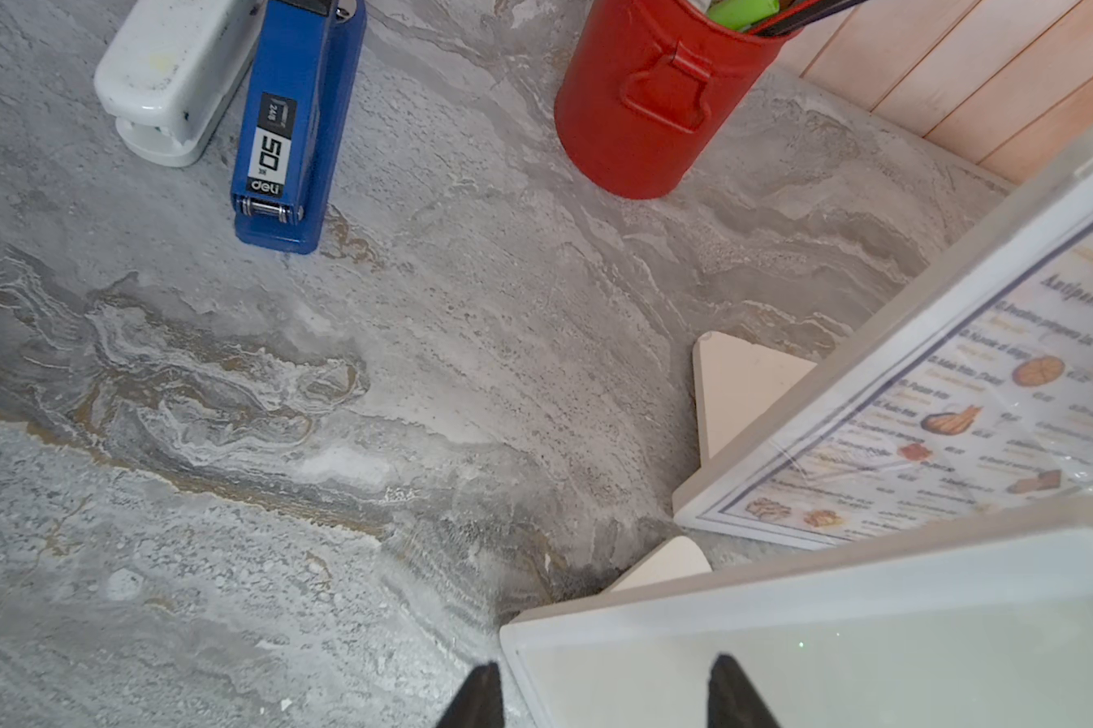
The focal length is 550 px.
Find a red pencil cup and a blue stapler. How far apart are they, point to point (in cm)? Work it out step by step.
Red pencil cup: pixel (658, 75), depth ≈ 24.8 cm
Blue stapler: pixel (312, 31), depth ≈ 22.8 cm
Gap across the image ≈ 14.7 cm
Depth gap = 24.8 - 22.8 = 2.0 cm
Straight-line distance = √(gap across the image² + depth gap²) = √(14.7² + 2.0²) = 14.8 cm
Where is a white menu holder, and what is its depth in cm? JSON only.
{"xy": [1016, 677], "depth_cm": 9.4}
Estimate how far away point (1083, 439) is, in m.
0.213
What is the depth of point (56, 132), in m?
0.226
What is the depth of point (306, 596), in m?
0.215
